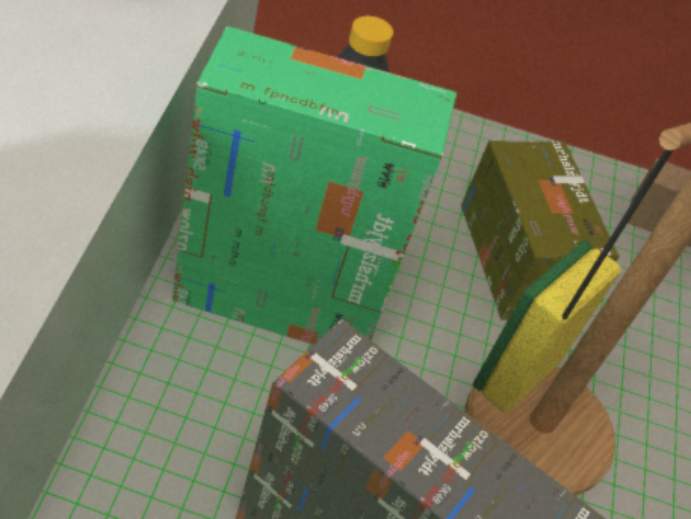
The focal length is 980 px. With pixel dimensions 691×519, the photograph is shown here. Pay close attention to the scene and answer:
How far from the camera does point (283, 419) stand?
517mm

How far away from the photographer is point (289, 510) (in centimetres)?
56.9

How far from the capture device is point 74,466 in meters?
0.629

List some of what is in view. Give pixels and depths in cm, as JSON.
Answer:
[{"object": "box", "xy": [303, 186], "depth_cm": 61.4}, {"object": "sponge", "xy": [543, 327], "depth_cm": 48.3}]

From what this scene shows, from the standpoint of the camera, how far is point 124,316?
699 mm

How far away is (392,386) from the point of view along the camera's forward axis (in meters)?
0.517

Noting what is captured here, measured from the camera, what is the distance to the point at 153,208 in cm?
67.9

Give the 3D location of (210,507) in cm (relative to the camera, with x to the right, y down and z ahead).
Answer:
(-8.7, 16.0, 63.2)

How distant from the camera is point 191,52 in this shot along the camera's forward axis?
0.661 meters

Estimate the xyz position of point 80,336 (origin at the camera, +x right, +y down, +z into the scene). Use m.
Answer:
(-0.161, 0.047, 0.588)

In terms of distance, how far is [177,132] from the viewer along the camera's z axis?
679 mm
